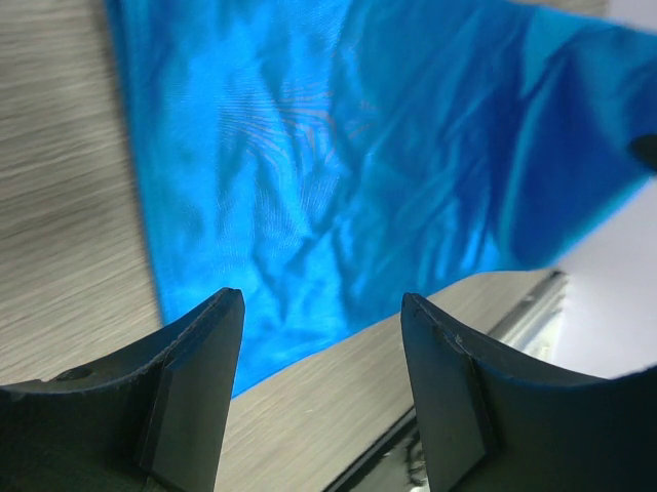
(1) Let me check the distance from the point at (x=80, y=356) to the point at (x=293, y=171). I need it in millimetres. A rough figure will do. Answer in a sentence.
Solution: The direct distance between the point at (x=80, y=356) and the point at (x=293, y=171) works out to 137 millimetres.
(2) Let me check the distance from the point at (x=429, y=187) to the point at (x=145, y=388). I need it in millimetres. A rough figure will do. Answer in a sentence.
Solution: The direct distance between the point at (x=429, y=187) and the point at (x=145, y=388) works out to 282 millimetres.
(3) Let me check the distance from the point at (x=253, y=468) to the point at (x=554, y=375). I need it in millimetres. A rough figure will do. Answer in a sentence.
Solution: The direct distance between the point at (x=253, y=468) and the point at (x=554, y=375) works out to 277 millimetres.
